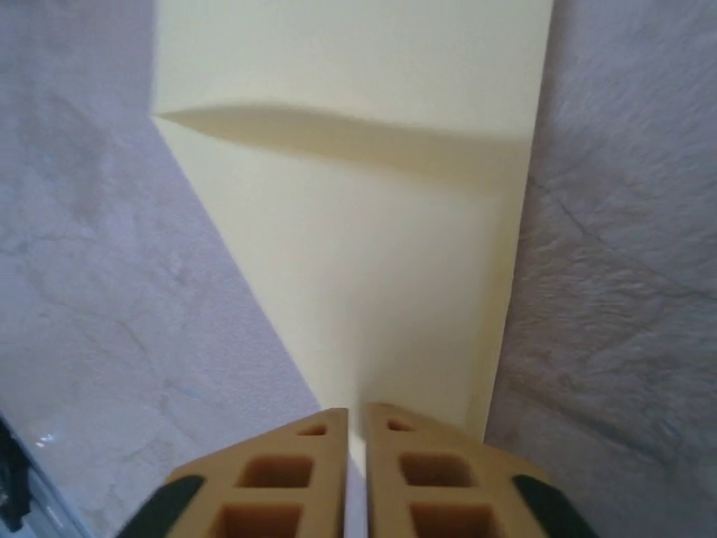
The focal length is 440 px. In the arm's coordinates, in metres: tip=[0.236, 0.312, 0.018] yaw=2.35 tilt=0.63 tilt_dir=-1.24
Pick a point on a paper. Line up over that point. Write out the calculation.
Paper: pixel (380, 258)
Spot straight below the gripper: (378, 408)
Gap right in the picture ~ 0.000 m
Gap up in the picture ~ 0.035 m
Picture right, in the arm's axes = (cos(yaw), sin(yaw)) = (cos(2.35), sin(2.35)) = (-0.703, 0.711)
Picture up, in the arm's axes = (-sin(yaw), cos(yaw)) = (-0.711, -0.703)
Move = gap right * picture right + gap up * picture up = 0.000 * (-0.703, 0.711) + 0.035 * (-0.711, -0.703) = (-0.025, -0.025) m
Goal = tip + move = (0.236, 0.312) + (-0.025, -0.025) = (0.211, 0.287) m
Length of the move = sqrt((-0.025)**2 + (-0.025)**2) = 0.035 m
Lined up to begin with (within 0.02 m)? 0.035 >= 0.02, so no
